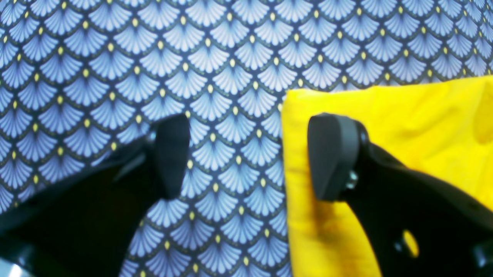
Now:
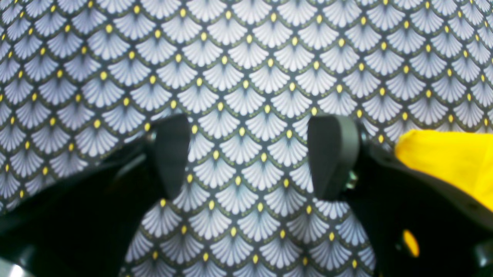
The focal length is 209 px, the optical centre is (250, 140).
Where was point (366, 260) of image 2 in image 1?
[278, 228]
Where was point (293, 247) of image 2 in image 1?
[204, 227]
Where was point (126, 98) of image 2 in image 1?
[12, 101]
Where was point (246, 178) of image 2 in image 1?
hidden
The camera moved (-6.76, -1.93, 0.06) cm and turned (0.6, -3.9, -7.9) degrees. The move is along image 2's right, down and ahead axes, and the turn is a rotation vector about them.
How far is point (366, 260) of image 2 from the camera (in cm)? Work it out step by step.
Match in image 1: (278, 228)
Lens distortion: small
Without the rotation = (278, 228) rotated by (-0.6, 3.9, 7.9) degrees = (280, 235)
Disparity in x = 280 - 366 = -86 px
Pixels from centre = 280 - 250 = 30 px
Depth = (focal length * move right - pixels from centre * move ahead) / disparity = (209 * (-6.76) - 30 * 0.06) / (-86) = (-1412.84 - 1.8) / (-86) = -1414.64 / (-86) = 16.4 cm
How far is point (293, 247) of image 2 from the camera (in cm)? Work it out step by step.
Match in image 1: (204, 227)
Lens distortion: small
Without the rotation = (204, 227) rotated by (-0.6, 3.9, 7.9) degrees = (207, 222)
Disparity in x = 207 - 293 = -86 px
Pixels from centre = 207 - 250 = -43 px
Depth = (focal length * move right - pixels from centre * move ahead) / disparity = (209 * (-6.76) - (-43) * 0.06) / (-86) = (-1412.84 - (-2.58)) / (-86) = -1410.26 / (-86) = 16.4 cm
